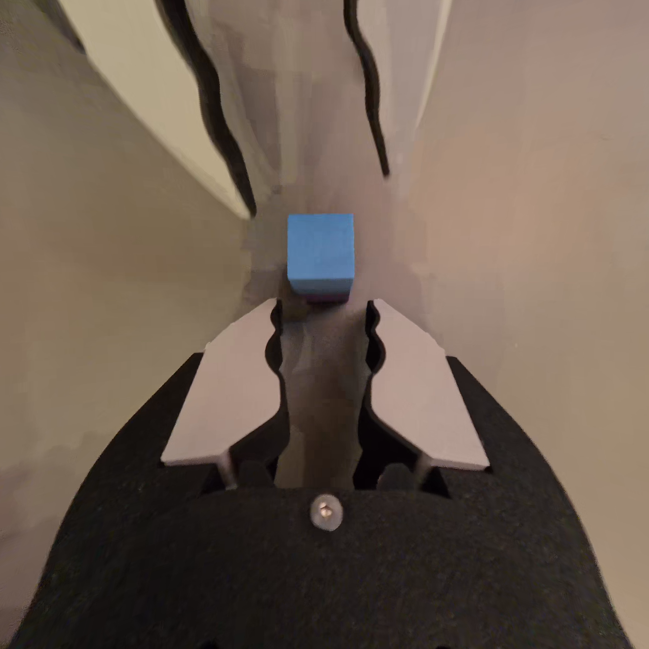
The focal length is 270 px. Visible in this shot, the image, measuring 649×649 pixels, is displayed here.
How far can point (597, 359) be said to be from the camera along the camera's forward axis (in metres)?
0.14

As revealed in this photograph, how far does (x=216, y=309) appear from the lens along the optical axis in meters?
0.15

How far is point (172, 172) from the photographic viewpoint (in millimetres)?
161

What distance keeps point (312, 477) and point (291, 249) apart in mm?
118

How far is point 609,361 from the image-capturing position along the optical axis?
0.468 ft

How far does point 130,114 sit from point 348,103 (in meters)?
0.13

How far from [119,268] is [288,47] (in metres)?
0.17

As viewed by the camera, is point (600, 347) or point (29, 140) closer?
point (600, 347)

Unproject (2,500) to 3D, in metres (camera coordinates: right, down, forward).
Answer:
(-0.176, 0.096, 0.149)

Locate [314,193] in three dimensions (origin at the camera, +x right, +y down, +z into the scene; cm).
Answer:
(-0.6, -7.6, 15.7)

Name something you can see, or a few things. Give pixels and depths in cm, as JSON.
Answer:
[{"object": "blue cube", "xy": [320, 247], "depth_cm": 10.2}, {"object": "pale tabletop", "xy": [526, 245], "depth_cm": 15.0}]

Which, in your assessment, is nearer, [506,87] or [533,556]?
[533,556]

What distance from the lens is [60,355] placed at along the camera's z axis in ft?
0.51

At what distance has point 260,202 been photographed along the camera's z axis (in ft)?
0.52

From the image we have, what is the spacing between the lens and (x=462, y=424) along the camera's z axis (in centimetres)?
7.0

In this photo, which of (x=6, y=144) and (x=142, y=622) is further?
(x=6, y=144)

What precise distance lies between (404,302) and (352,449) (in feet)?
0.28

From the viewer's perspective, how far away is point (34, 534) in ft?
0.48
